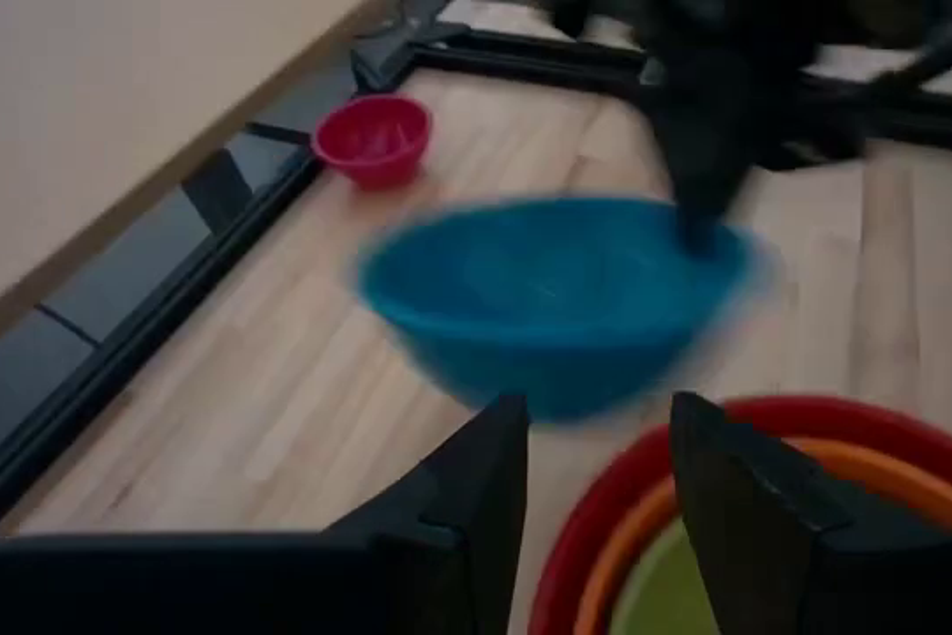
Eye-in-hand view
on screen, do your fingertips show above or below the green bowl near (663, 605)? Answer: The fingertips appear above the green bowl near (663, 605) in the photo.
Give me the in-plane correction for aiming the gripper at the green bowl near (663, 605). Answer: Approximately 3.6 centimeters right and 15.1 centimeters down.
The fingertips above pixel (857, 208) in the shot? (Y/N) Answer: N.
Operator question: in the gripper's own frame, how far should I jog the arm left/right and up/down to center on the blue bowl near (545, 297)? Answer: It's 1.7 centimeters left and 2.3 centimeters down in the gripper's frame.
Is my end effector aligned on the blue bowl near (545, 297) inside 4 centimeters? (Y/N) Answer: Y.
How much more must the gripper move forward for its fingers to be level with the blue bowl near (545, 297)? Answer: I'd say 15.2 centimeters.
